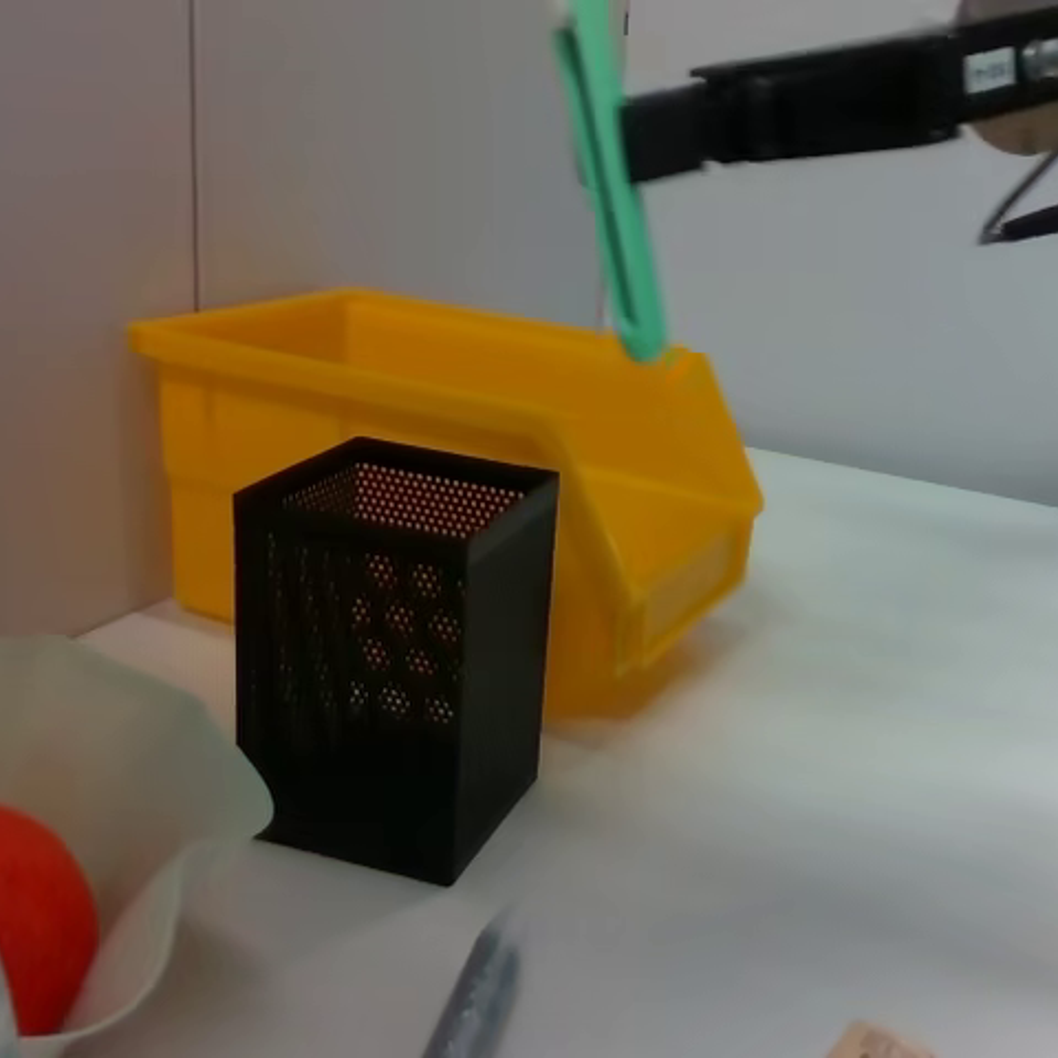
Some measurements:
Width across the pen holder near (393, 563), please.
About 3.8 inches.
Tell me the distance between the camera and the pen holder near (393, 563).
About 14.4 inches.
